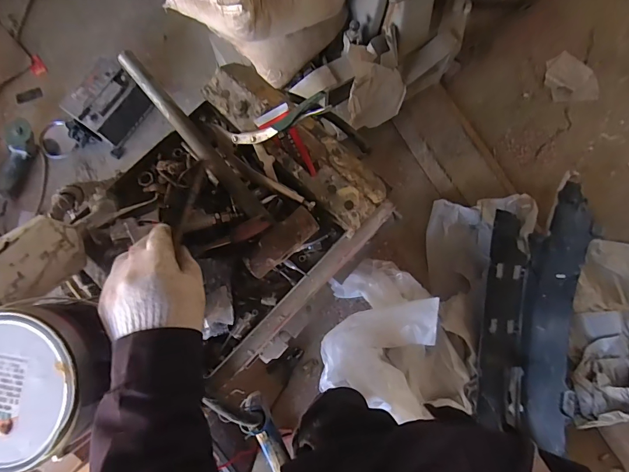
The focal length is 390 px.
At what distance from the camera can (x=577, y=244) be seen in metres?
1.37

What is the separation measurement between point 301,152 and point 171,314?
1.035 ft

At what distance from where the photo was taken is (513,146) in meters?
1.54

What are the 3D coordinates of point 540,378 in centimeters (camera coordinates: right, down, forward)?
(77.2, 48.6, 134.0)

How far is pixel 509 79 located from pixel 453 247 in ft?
2.50

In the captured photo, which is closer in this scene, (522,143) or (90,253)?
(90,253)

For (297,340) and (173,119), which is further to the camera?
(297,340)

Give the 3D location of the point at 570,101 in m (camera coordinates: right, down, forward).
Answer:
(1.045, -0.546, 1.605)

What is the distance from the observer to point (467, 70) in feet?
5.25

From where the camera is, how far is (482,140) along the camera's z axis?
1.56 meters

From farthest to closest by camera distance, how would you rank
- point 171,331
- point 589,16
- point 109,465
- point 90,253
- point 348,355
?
point 589,16 → point 348,355 → point 90,253 → point 171,331 → point 109,465

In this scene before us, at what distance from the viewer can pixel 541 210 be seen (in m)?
1.47

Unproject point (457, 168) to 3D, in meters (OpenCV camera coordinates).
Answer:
(0.552, -0.258, 1.509)

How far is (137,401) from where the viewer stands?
0.35 meters

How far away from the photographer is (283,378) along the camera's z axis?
134.7cm

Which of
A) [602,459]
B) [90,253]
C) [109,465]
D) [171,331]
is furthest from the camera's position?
[602,459]

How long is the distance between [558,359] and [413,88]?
1.08 metres

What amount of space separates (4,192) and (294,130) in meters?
1.34

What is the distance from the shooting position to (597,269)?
145.5cm

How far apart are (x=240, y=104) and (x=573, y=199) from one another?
4.341 feet

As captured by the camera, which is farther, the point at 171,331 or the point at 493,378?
the point at 493,378

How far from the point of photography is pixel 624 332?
1.37m

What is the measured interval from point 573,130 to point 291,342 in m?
1.37
